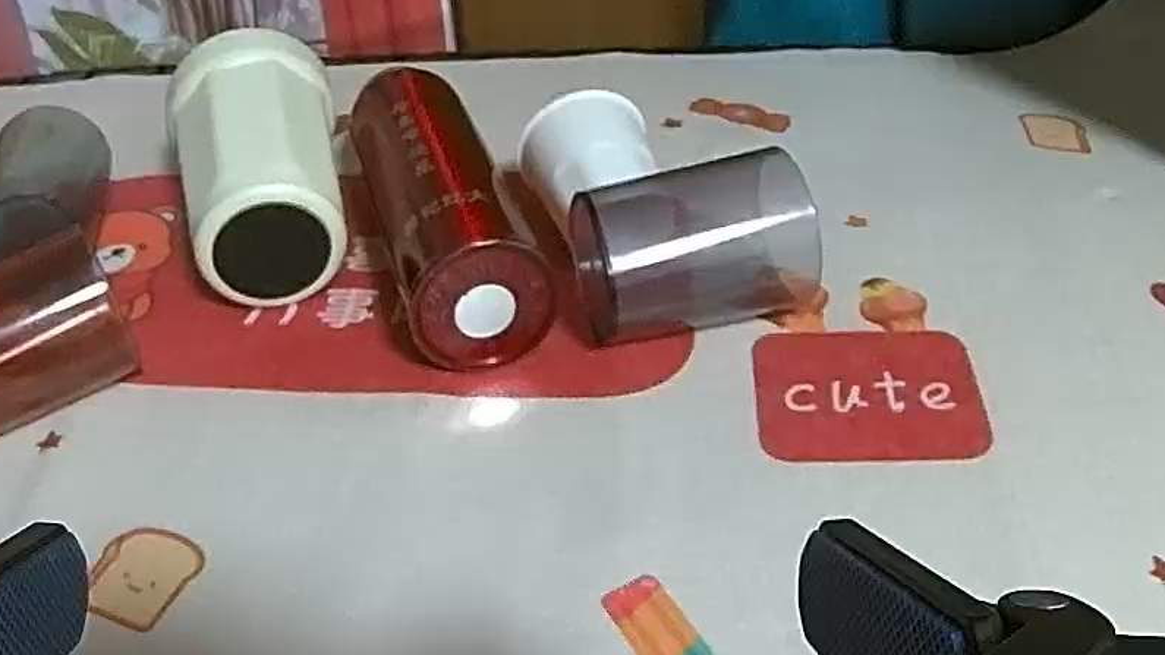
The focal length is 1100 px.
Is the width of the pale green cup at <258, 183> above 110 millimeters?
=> No
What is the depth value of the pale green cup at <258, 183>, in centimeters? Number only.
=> 44.5
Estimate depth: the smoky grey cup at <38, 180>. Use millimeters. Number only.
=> 499
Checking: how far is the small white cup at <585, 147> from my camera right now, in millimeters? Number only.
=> 464
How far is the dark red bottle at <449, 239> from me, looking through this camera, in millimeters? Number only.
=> 410
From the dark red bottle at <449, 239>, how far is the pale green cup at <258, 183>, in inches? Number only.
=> 3.5
